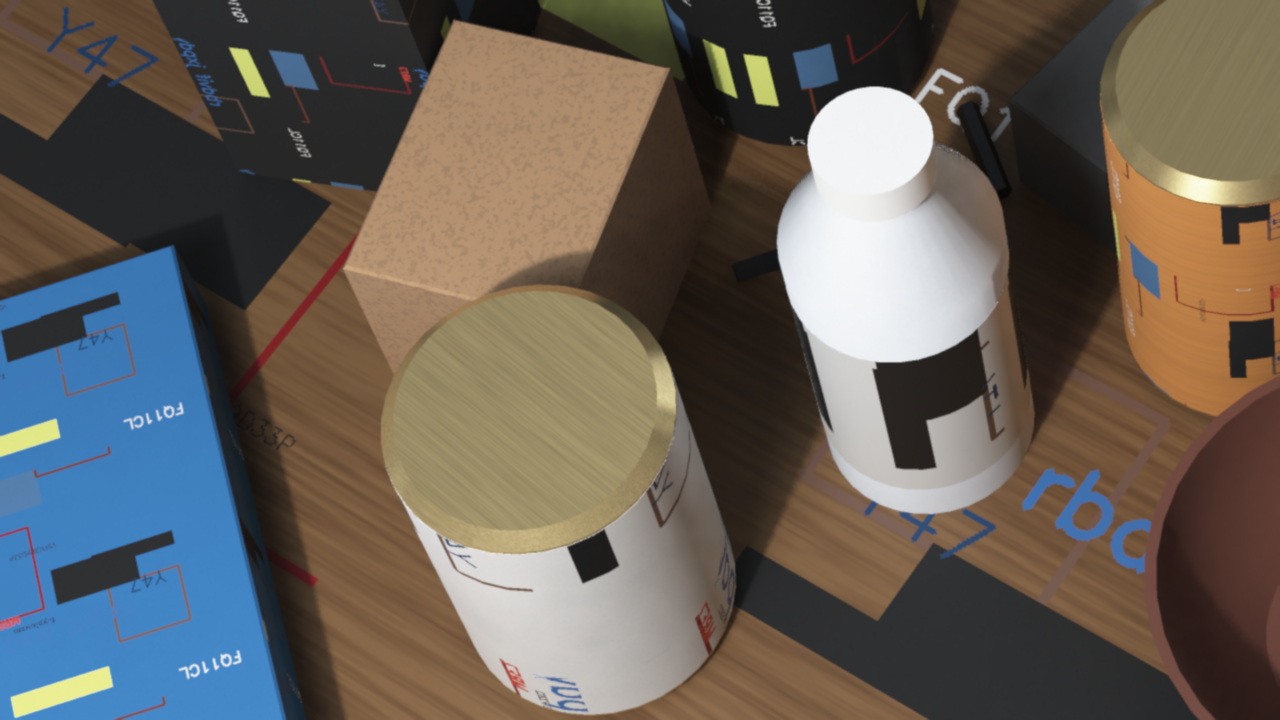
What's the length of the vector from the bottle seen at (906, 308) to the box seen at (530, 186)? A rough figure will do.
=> 12 centimeters
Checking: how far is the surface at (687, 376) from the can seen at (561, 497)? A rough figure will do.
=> 14 centimeters
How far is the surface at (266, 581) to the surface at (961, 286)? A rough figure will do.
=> 22 centimeters
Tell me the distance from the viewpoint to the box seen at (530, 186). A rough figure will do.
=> 97 centimeters
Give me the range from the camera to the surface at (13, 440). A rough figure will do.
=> 101 centimeters
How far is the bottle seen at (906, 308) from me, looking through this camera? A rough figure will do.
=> 90 centimeters
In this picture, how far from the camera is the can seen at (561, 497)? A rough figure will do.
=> 89 centimeters
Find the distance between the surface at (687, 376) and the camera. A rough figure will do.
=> 103 centimeters
